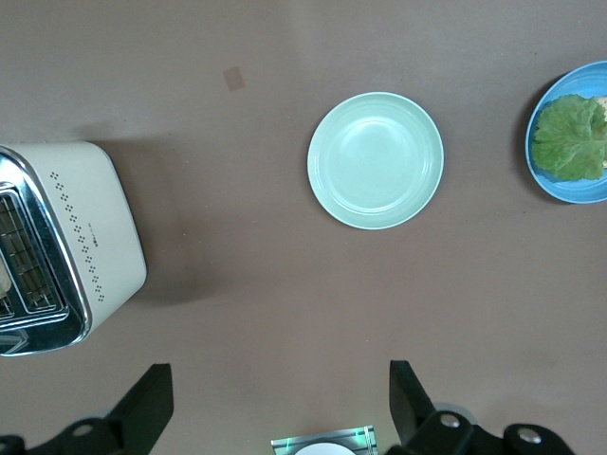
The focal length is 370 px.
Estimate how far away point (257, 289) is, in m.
0.61
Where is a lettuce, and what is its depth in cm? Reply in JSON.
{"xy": [570, 137], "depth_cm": 50.9}
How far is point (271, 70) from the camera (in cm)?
52.7
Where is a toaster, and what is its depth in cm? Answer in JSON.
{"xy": [72, 264], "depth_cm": 42.2}
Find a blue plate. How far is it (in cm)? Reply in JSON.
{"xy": [586, 81], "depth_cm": 52.1}
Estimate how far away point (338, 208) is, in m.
0.56
